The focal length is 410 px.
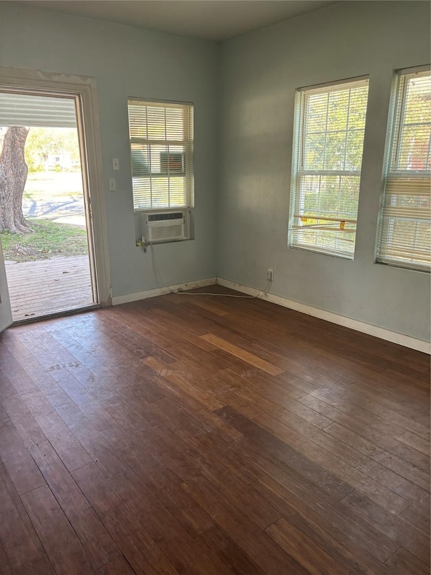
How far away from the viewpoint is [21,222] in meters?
7.61

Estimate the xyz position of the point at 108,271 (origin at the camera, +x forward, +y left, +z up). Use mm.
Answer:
(4195, 1100, 166)

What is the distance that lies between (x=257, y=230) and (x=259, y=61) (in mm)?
1660

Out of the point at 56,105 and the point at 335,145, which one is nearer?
the point at 335,145

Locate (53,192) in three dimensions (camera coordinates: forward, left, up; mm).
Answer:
(8258, 3266, 1915)

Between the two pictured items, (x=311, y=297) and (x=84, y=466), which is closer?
(x=84, y=466)

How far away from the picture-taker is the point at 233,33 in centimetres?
408

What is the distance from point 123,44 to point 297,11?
1.60 metres

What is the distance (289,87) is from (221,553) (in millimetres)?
3712

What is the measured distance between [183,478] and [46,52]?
11.4 ft

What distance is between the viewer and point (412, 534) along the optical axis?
1631 mm

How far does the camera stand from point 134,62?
393 cm

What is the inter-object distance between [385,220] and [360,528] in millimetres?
2396

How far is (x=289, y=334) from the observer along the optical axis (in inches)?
142

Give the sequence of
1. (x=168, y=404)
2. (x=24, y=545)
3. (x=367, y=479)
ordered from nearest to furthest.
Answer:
1. (x=24, y=545)
2. (x=367, y=479)
3. (x=168, y=404)

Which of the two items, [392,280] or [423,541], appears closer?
[423,541]

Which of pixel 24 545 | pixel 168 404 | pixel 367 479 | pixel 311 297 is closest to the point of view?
pixel 24 545

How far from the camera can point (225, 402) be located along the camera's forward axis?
2.55 m

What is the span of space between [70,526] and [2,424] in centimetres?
94

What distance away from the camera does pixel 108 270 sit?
13.8 ft

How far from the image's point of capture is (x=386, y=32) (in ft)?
9.96

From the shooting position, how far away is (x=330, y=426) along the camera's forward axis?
2.31 metres

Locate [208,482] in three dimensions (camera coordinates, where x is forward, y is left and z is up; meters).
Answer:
(1.90, 0.03, -0.90)
